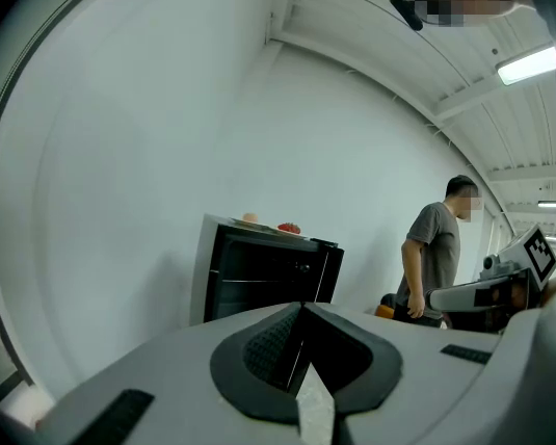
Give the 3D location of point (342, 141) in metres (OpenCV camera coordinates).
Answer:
(0.524, -0.685, 1.165)

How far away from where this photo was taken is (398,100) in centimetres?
118.6

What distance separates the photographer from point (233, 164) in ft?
3.568

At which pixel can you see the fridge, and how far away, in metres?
[263,278], 0.555 metres

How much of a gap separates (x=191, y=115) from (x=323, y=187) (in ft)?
3.201

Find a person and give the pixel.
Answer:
(435, 257)

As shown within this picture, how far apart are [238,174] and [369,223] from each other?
1148 millimetres

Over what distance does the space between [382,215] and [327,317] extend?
149.9 centimetres

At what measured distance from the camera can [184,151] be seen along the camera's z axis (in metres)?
0.727

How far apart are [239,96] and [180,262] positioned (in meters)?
1.288

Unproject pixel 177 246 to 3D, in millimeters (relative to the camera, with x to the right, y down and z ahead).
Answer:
(-628, 147, 904)

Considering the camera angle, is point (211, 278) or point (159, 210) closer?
point (211, 278)

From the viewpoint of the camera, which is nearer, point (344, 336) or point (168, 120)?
point (344, 336)

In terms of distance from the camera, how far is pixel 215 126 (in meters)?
0.955

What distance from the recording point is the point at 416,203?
50.28 inches

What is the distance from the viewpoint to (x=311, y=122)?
1130 millimetres

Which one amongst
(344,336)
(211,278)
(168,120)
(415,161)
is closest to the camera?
(344,336)

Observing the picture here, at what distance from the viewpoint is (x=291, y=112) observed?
1.109 metres

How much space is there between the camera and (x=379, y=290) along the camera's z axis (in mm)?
1284
